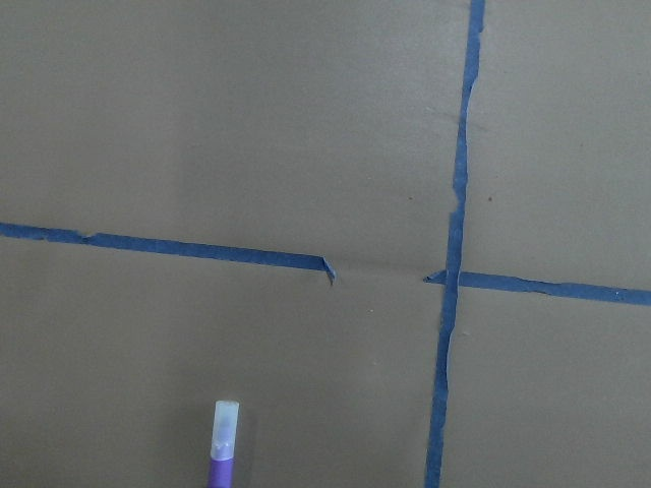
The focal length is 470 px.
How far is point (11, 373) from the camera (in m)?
0.337
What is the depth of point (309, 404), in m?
0.324
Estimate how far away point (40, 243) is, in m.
0.345
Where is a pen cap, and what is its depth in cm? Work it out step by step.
Pixel: (225, 427)
Edge pixels: (221, 459), (227, 401)
Span in the image = √((227 - 221)² + (459 - 401)²) = 58 px
True span ≈ 3.7 cm
Distance = focal length · true span / span in the image = 470 · 3.7 / 58 = 30.0 cm
